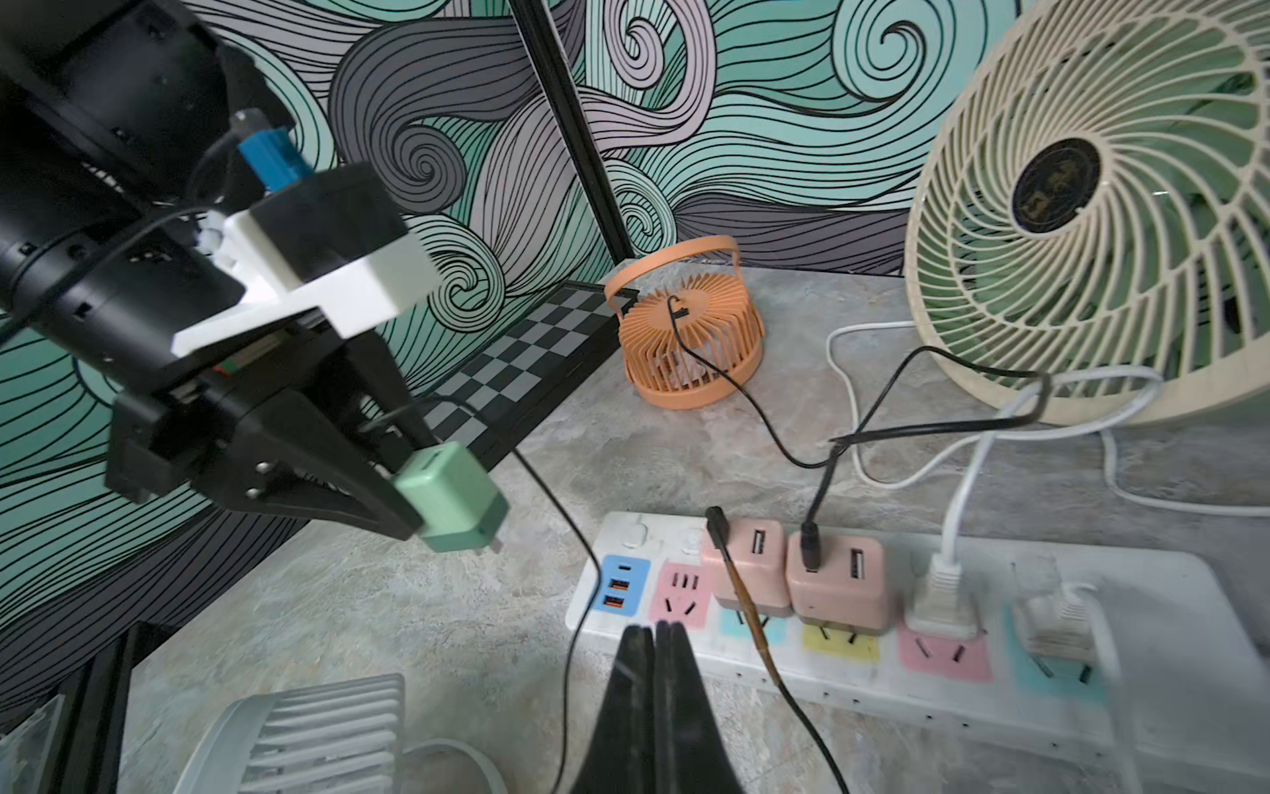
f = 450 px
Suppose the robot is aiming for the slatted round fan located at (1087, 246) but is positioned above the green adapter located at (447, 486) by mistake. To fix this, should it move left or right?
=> Right
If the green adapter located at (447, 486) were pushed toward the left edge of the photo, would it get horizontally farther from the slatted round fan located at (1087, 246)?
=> Yes
